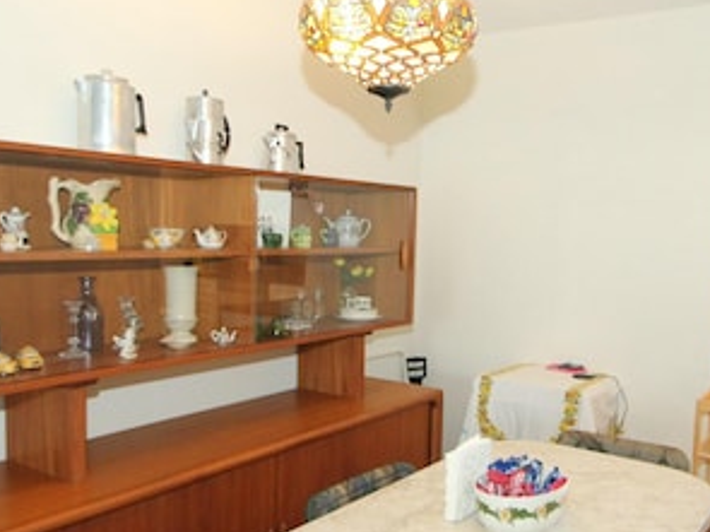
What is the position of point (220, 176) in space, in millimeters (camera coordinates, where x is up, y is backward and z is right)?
(305, -2565, -455)

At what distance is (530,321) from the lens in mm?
3478

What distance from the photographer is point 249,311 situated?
8.64 feet

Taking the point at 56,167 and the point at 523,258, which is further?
the point at 523,258

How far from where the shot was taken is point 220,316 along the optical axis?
8.53 feet

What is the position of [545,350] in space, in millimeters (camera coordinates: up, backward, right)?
(-413, -3424, 934)

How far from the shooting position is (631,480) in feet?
6.61

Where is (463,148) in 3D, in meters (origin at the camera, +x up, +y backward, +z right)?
(0.60, -3.69, 0.57)

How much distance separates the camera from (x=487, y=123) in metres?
3.59

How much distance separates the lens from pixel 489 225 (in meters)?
3.62

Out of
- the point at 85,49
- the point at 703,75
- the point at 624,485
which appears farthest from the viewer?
the point at 703,75

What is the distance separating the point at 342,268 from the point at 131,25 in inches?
49.0

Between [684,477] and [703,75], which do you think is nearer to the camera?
[684,477]

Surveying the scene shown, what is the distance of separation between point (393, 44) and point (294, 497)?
5.25ft

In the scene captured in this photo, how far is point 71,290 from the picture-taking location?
2350 mm

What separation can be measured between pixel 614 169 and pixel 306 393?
5.58 ft

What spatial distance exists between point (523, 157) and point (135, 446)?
7.16 feet

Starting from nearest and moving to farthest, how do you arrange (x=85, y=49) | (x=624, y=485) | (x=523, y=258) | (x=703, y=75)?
(x=624, y=485) → (x=85, y=49) → (x=703, y=75) → (x=523, y=258)

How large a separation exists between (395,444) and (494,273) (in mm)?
1087

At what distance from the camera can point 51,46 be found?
2316mm

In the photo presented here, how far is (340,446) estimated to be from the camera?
2.70 m

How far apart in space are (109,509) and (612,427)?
82.0 inches
